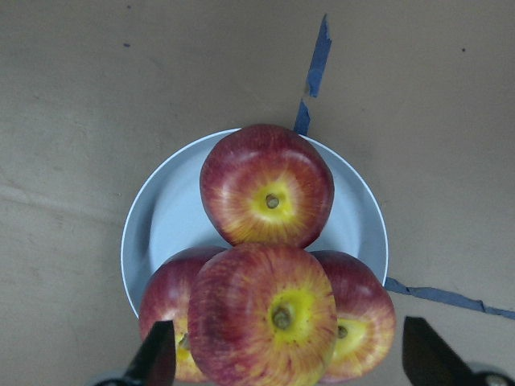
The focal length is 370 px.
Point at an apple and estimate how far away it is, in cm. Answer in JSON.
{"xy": [267, 185], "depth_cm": 19.4}
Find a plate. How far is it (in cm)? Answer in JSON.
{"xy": [166, 221], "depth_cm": 26.4}
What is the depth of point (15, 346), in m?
0.283
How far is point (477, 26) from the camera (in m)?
0.249
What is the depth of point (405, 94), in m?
0.256
